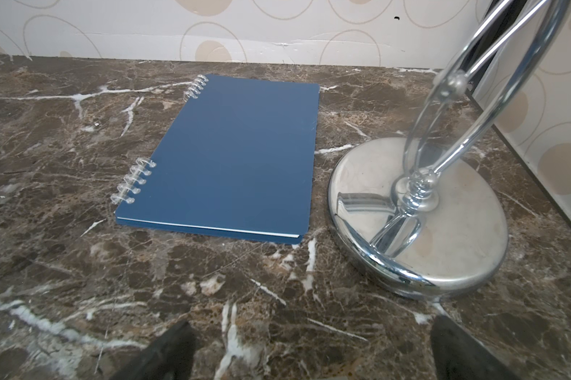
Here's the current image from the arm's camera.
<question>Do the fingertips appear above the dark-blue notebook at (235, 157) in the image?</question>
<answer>No.</answer>
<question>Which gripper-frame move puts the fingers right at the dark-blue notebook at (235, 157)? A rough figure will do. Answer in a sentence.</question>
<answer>The three-part move needed to put the fingertips on the dark-blue notebook at (235, 157) is 7 cm to the left, 1 cm up and 16 cm forward.</answer>
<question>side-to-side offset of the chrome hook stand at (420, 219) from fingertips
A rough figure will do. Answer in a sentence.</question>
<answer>Relative to the jaws, the side-to-side position of the chrome hook stand at (420, 219) is 8 cm to the right.</answer>
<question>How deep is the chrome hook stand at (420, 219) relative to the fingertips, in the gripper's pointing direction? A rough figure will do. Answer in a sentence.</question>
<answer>Projected onto the approach axis, the distance from the fingertips to the chrome hook stand at (420, 219) comes to 9 cm.</answer>
